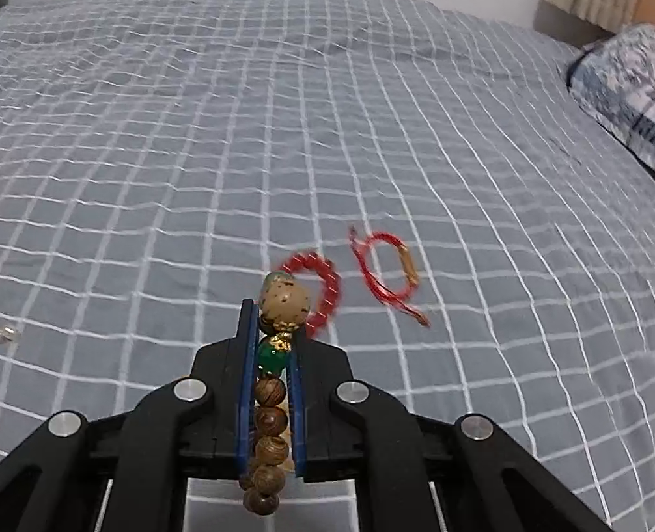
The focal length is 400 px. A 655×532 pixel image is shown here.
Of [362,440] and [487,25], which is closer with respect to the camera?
[362,440]

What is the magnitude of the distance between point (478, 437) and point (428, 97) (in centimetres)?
69.2

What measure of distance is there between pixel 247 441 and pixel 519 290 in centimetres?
34.7

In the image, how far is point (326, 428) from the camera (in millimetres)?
70

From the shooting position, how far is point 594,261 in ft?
1.271

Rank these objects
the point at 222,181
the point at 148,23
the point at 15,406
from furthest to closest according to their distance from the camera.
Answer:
the point at 148,23 → the point at 222,181 → the point at 15,406

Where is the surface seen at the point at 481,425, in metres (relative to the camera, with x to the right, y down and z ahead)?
(0.029, 0.030, 0.067)

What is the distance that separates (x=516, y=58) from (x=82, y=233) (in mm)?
1006

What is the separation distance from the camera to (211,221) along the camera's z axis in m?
0.353

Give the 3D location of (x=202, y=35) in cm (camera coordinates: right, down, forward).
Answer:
(-25.5, -48.3, 71.3)

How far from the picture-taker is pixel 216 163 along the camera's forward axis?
0.424 m

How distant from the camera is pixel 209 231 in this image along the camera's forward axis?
0.344 metres

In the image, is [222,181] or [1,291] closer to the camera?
[1,291]

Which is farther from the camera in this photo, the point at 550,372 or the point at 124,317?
the point at 550,372

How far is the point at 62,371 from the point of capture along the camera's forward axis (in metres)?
0.233

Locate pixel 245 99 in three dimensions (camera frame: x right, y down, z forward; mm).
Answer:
(-120, -247, 553)

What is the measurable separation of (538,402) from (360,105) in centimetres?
49.2

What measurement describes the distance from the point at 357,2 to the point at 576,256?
0.811 meters

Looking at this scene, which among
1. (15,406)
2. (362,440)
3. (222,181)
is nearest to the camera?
(362,440)

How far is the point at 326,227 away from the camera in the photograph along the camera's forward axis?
0.373 m

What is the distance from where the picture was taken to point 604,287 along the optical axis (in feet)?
1.185

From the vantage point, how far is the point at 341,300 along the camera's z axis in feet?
1.052

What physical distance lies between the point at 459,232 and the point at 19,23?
3.686ft
